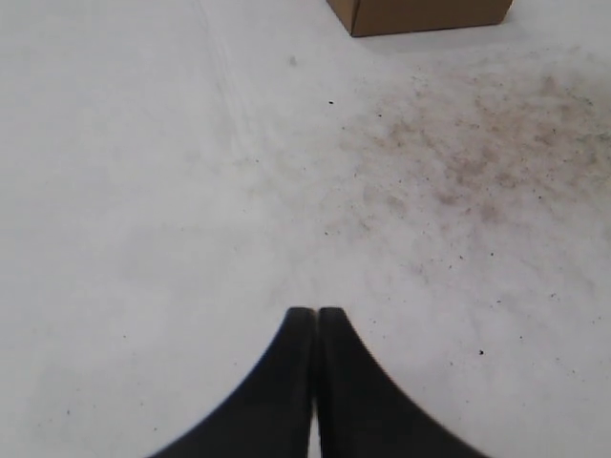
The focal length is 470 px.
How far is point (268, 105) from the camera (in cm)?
32.2
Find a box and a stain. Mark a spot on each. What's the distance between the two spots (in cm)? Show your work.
Box: pixel (421, 14), depth ≈ 39.8 cm
Stain: pixel (477, 154), depth ≈ 31.4 cm
Offset across the image ≈ 12.8 cm
Depth offset = 39.8 - 31.4 = 8.4 cm
Distance = √(offset across the image² + depth offset²) = √(12.8² + 8.4²) = 15.3 cm
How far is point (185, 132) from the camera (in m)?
0.29
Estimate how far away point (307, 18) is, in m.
0.41
